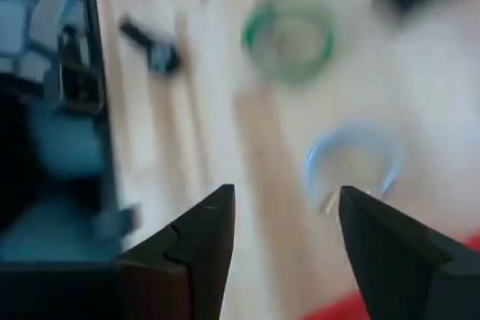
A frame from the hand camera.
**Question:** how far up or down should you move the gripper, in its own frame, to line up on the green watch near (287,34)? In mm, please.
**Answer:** 47 mm up

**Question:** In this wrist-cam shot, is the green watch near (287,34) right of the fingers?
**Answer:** yep

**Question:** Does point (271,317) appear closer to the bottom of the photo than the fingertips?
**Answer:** yep

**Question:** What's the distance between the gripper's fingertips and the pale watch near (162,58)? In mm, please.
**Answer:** 236 mm

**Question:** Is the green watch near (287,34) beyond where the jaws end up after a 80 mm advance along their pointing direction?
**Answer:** yep

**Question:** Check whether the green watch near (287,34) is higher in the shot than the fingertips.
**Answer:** yep

